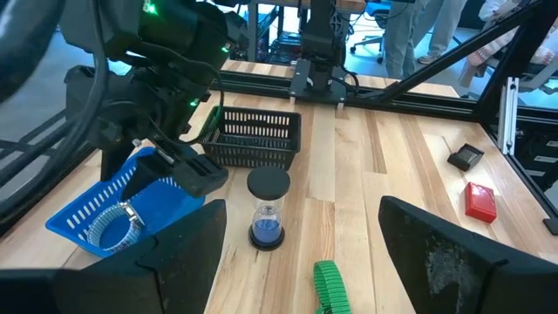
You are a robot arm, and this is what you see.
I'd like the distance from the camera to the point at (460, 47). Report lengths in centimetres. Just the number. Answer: 53.3
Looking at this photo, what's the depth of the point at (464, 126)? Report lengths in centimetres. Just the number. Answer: 59.8
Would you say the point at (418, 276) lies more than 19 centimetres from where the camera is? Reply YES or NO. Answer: NO
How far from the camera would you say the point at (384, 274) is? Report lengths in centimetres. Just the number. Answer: 33.1
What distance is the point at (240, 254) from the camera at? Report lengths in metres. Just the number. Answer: 0.340
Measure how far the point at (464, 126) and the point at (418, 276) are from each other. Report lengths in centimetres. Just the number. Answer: 63.3
